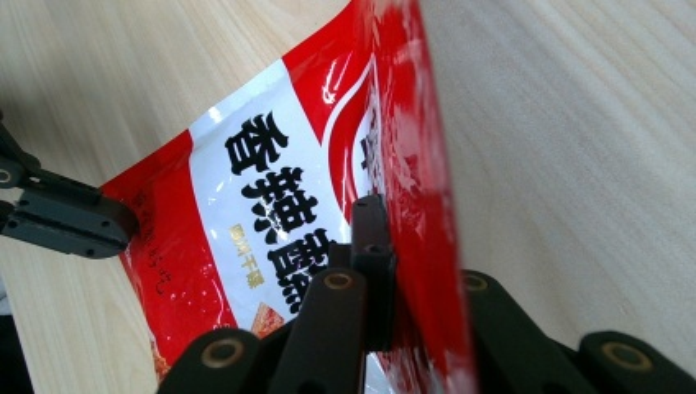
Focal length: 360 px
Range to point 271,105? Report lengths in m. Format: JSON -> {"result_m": 0.16}
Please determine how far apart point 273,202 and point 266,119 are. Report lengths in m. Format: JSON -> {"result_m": 0.04}
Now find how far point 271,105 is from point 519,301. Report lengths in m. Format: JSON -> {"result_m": 0.12}
